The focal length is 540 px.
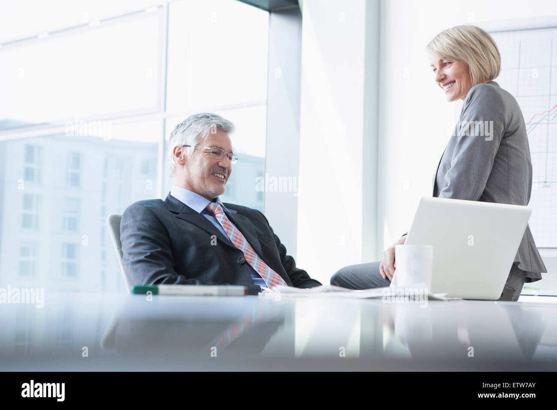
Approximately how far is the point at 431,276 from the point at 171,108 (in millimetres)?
3935

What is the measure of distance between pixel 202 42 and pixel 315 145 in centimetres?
236

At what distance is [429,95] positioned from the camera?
3.18 m

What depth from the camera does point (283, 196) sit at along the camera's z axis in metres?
3.64

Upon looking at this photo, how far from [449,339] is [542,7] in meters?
3.06

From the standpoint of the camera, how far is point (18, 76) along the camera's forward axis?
246 inches

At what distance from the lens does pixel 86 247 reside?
26.0 feet

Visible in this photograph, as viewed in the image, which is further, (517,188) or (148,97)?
(148,97)

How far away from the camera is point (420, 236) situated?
3.96ft

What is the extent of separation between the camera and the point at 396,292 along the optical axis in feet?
3.53

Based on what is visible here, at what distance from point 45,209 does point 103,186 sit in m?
0.86

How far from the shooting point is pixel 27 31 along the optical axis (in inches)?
226

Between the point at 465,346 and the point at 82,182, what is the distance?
27.4 feet

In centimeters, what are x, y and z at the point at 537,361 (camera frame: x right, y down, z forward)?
(15, 9, 32)

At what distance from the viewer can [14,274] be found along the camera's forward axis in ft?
24.3

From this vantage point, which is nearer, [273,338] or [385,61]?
[273,338]

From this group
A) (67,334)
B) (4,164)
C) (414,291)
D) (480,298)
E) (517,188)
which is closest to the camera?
(67,334)

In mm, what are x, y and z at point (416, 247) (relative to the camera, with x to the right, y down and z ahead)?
(289, 88, 1138)

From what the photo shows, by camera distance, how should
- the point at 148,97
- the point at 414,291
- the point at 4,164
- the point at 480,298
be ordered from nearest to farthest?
the point at 414,291
the point at 480,298
the point at 148,97
the point at 4,164

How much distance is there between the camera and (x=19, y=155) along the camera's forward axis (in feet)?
24.7

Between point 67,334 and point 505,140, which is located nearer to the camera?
point 67,334

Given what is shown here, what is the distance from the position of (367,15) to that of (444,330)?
311 cm

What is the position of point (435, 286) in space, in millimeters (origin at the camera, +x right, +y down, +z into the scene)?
(377, 196, 1311)
